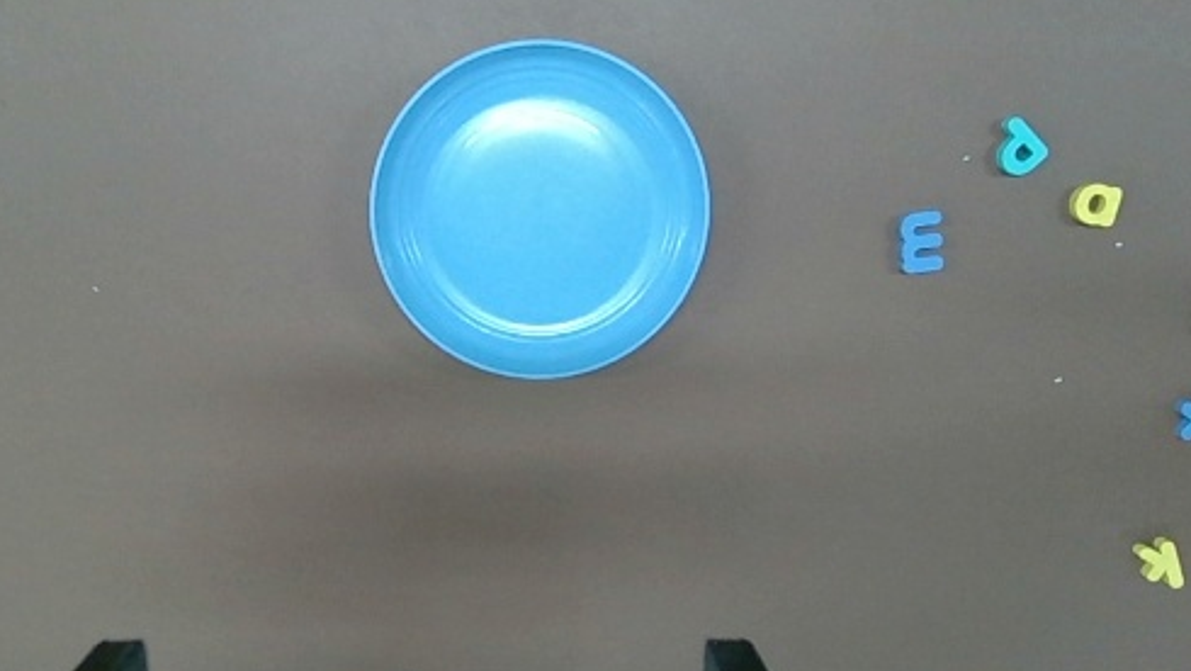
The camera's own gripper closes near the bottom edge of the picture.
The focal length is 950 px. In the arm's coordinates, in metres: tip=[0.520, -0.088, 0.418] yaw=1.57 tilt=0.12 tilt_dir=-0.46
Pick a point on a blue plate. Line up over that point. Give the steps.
Blue plate: at (538, 207)
Going straight down, the gripper lands at: (509, 271)
Error right in the picture ≈ 0.018 m
Error up in the picture ≈ 0.039 m
Picture right, in the arm's axes = (cos(yaw), sin(yaw)) = (cos(1.57), sin(1.57)) = (0.001, 1.000)
Picture up, in the arm's axes = (-sin(yaw), cos(yaw)) = (-1.000, 0.001)
Move = error right × picture right + error up × picture up = 0.018 × (0.001, 1.000) + 0.039 × (-1.000, 0.001) = (-0.039, 0.018) m
Goal = tip + move = (0.520, -0.088) + (-0.039, 0.018) = (0.481, -0.070) m
Distance to move = √((-0.039)² + 0.018²) = 0.043 m
Lined up before moving (within 0.02 m)? 0.043 ≥ 0.02, so no
